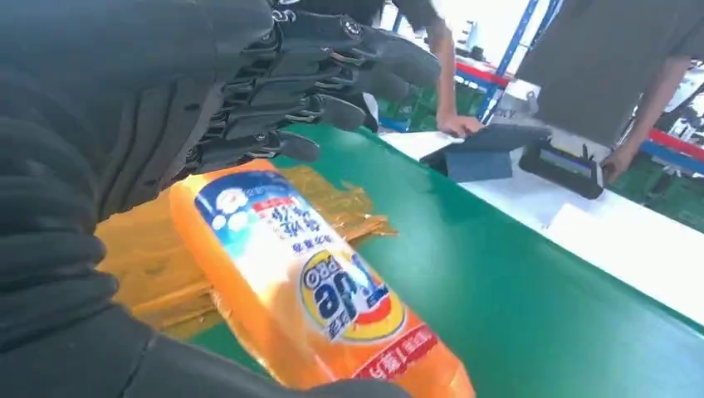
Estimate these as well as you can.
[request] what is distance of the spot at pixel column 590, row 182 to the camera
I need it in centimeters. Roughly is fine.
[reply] About 85 centimeters
